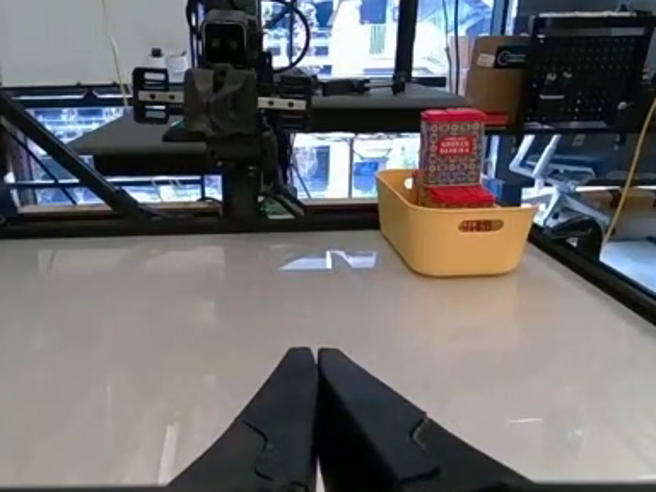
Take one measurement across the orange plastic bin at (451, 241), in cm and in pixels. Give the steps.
True size ≈ 17.1 cm
Edge pixels: (379, 211), (522, 254)
Apparent size = sqrt((522 - 379)^2 + (254 - 211)^2) = 149 px
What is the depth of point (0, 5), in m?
3.267
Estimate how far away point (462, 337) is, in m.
0.473
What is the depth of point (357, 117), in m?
1.082
